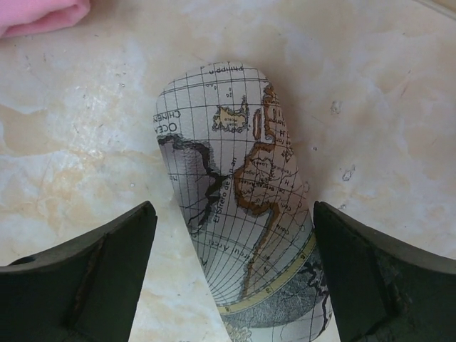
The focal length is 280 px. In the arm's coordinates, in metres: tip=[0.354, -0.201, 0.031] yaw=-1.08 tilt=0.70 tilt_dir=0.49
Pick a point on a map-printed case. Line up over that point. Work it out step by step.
Map-printed case: at (235, 199)
Where the gripper would land: (233, 207)
Offset right in the picture ≈ 0.002 m
Offset up in the picture ≈ 0.010 m
Picture right, in the arm's axes = (cos(yaw), sin(yaw)) = (cos(-1.08), sin(-1.08)) = (0.471, -0.882)
Picture up, in the arm's axes = (-sin(yaw), cos(yaw)) = (0.882, 0.471)
Move = offset right * picture right + offset up * picture up = 0.002 * (0.471, -0.882) + 0.010 * (0.882, 0.471) = (0.010, 0.003) m
New position = tip + move = (0.354, -0.201) + (0.010, 0.003) = (0.364, -0.198) m
Length of the move = sqrt(0.010^2 + 0.003^2) = 0.010 m
Already lined up (within 0.02 m)? 0.010 < 0.02, so yes
